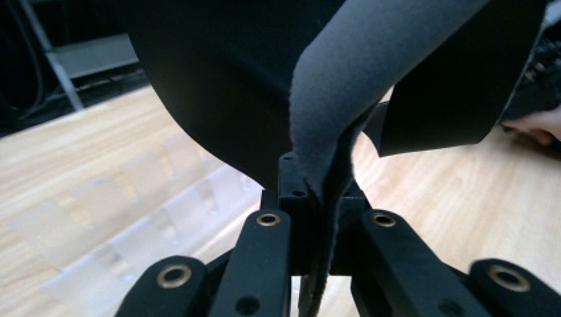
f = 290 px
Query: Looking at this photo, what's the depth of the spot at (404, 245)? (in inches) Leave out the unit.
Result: 2.6
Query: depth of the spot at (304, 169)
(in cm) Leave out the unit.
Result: 6.9
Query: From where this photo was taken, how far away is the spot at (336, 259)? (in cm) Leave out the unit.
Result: 8.3
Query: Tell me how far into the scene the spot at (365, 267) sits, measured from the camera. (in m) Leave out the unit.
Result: 0.075
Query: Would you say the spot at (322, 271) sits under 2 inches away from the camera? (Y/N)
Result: N.
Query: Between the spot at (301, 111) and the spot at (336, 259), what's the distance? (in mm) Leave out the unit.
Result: 46
